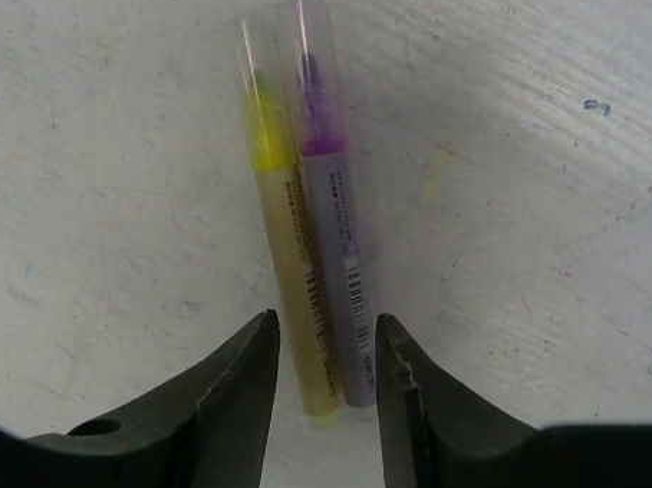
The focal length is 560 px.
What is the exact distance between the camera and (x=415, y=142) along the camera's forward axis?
153mm

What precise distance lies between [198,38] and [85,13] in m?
0.034

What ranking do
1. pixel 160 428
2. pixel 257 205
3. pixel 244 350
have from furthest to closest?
pixel 257 205 > pixel 244 350 > pixel 160 428

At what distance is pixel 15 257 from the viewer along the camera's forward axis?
0.612 ft

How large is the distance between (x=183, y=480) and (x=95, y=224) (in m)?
0.129

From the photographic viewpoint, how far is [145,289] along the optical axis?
18.1 cm

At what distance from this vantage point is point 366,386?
0.166 metres

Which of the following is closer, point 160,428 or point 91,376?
point 160,428

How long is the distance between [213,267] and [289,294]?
2.8 centimetres

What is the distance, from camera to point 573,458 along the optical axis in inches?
1.27

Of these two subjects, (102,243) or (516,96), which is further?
(102,243)

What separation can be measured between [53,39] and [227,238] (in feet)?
0.246

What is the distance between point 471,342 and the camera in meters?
0.165

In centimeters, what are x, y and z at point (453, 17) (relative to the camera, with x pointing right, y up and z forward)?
(3.2, 5.8, 14.4)

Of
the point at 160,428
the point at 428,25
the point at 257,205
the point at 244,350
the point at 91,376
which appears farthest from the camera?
the point at 91,376

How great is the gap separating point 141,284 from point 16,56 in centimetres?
7.6

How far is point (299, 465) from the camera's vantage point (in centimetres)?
18.7

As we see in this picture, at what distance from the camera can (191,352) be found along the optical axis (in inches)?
7.23

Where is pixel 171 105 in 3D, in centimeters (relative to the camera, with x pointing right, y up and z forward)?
(-4.4, 3.9, 16.4)

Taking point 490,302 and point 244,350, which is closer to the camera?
point 244,350

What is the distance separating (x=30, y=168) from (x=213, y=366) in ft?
0.363

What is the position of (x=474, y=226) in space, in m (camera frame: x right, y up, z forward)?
(0.042, 0.005, 0.156)

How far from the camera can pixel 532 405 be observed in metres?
0.167
